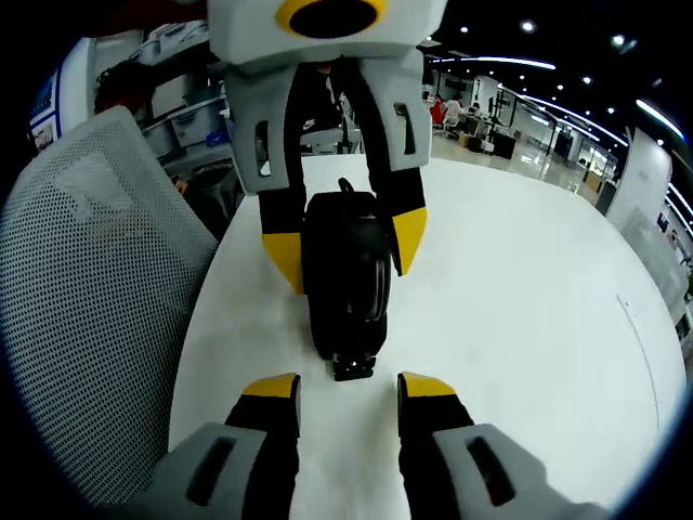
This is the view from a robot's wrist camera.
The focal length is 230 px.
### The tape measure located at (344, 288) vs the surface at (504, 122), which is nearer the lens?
the tape measure located at (344, 288)

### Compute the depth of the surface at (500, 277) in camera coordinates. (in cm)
roughly 20.1 cm

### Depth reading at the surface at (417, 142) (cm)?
roughly 9.9 cm

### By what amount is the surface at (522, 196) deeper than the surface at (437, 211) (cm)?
roughly 8.8 cm

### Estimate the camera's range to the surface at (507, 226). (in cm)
roughly 27.4 cm

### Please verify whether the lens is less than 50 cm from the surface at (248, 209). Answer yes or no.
yes

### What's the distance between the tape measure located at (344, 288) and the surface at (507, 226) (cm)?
roughly 28.9 cm

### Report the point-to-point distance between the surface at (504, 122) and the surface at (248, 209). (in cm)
roughly 560.9 cm

